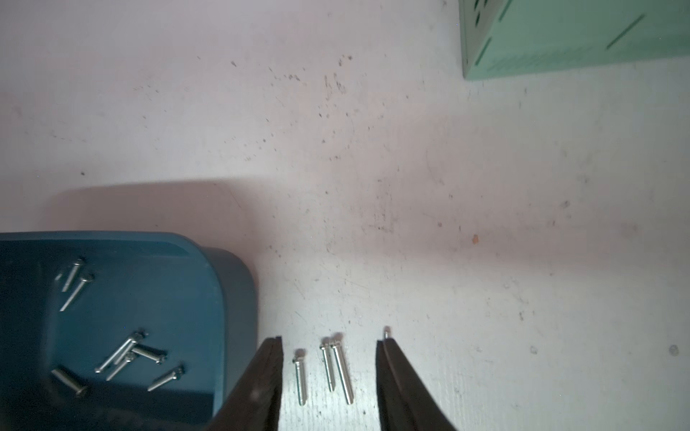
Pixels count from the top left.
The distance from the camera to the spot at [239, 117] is 9.3 in.
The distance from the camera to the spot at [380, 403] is 3.8 in.
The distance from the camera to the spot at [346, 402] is 7.3 in.
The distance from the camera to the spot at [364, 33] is 8.8 in.
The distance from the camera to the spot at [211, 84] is 9.7 in.
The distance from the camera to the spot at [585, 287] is 6.7 in.
